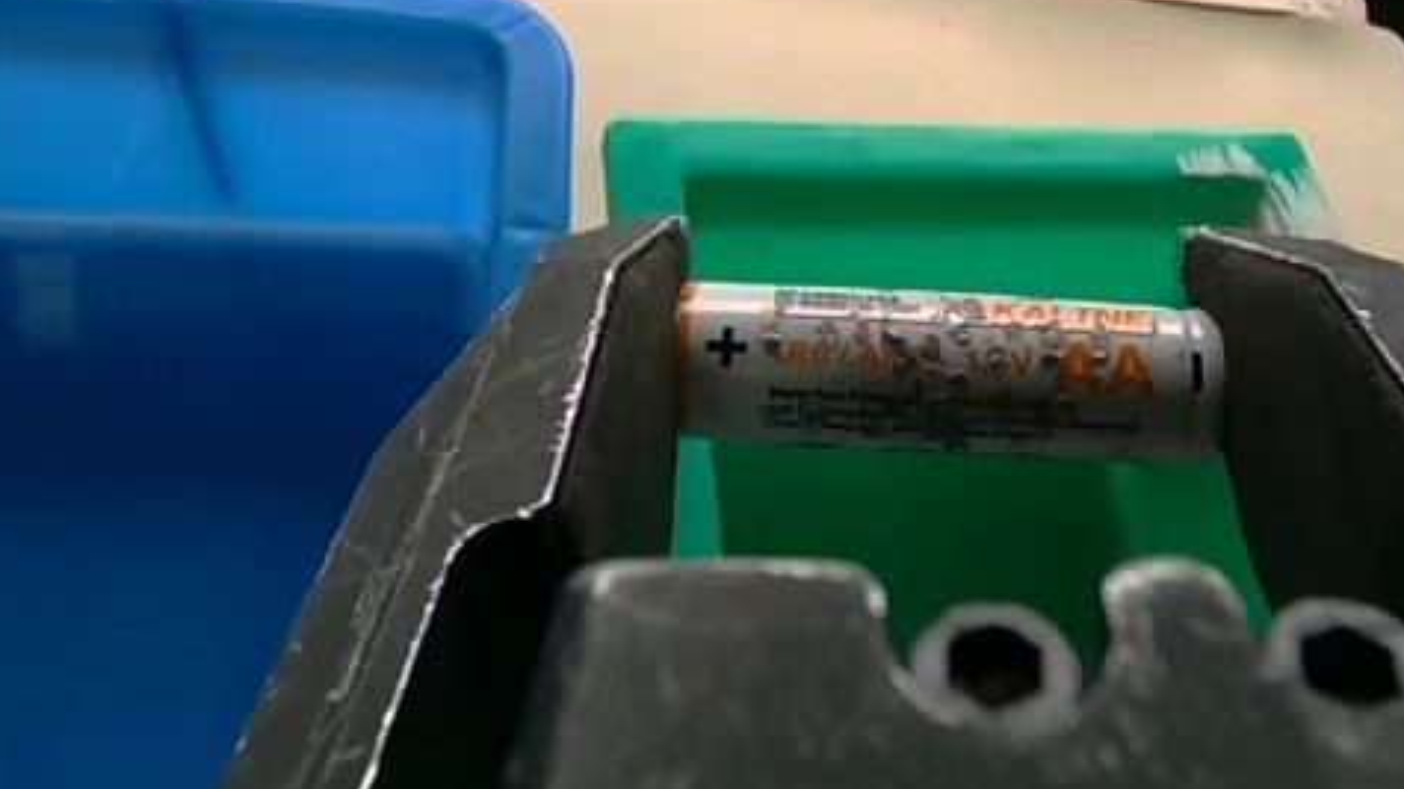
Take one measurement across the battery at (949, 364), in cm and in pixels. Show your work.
Real size ≈ 1.3 cm
Edges: (946, 448), (953, 295)
Size in the image = sqrt((953 - 946)^2 + (448 - 295)^2) = 153 px
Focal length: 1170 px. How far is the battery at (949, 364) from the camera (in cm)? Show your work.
Distance = focal length * real size / size in the image = 1170 * 1.3 / 153 = 9.9 cm
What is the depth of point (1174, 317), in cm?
10.1
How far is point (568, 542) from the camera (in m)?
0.062
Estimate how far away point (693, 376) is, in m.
0.099
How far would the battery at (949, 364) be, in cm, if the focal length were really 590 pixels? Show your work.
Distance = focal length * real size / size in the image = 590 * 1.3 / 153 = 5.0 cm
